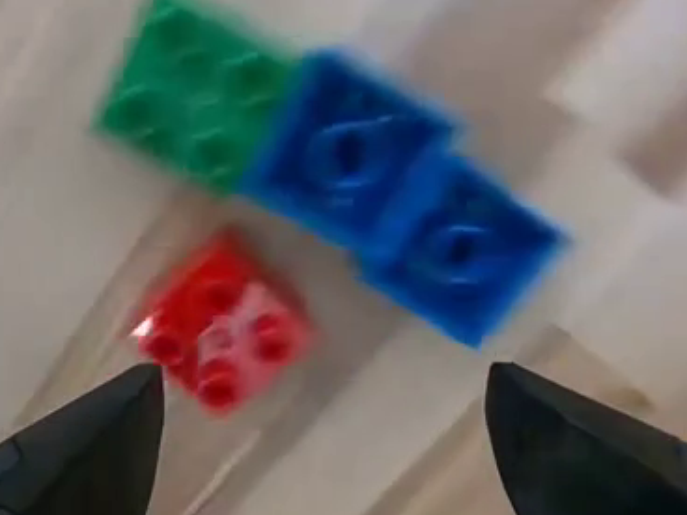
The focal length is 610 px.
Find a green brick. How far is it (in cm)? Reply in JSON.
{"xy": [195, 86], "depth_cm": 11.6}
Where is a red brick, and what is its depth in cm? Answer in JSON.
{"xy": [219, 329], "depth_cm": 13.5}
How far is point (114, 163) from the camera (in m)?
0.143
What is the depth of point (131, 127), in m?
0.118
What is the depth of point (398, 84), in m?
0.140
